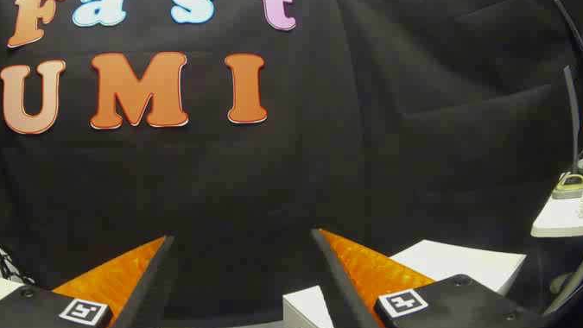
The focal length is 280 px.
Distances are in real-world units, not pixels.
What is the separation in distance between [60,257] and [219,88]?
1.180 metres

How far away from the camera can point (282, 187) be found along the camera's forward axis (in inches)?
49.63

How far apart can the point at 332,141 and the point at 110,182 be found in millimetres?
993

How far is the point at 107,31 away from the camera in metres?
0.841

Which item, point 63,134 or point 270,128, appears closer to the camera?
point 63,134

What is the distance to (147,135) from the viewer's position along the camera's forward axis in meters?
0.982

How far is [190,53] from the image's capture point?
101.5cm

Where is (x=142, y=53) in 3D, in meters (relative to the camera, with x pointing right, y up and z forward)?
(-0.583, 0.496, 0.923)

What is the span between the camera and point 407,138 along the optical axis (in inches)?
45.29

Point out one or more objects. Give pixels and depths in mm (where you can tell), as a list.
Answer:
- black cloth wall (415, 104): 1081 mm
- thin dark curved rod (582, 48)
- white side table (579, 221)

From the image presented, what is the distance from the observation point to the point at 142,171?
99.4cm

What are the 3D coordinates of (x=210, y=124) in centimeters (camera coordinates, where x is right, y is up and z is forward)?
(-32.4, 17.8, 109.1)

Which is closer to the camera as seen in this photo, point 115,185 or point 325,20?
point 115,185

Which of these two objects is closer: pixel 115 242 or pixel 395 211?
pixel 115 242

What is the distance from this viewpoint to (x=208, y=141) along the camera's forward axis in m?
1.095

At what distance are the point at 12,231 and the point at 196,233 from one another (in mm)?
930

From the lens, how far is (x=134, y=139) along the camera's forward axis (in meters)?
0.961

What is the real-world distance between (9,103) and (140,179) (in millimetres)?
700
